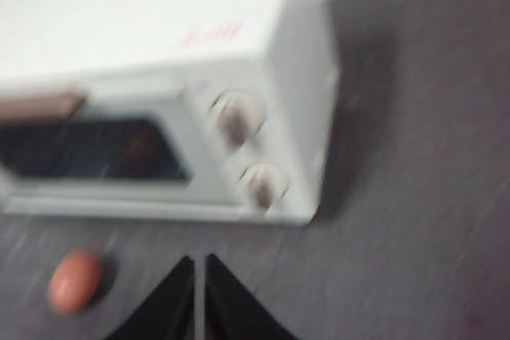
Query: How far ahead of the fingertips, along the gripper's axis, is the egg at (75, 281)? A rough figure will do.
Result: 10 in
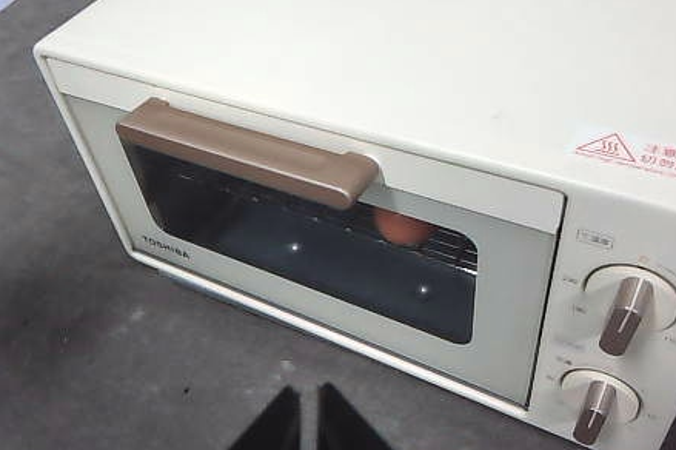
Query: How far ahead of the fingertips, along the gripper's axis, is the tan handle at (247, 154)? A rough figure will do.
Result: 8 in
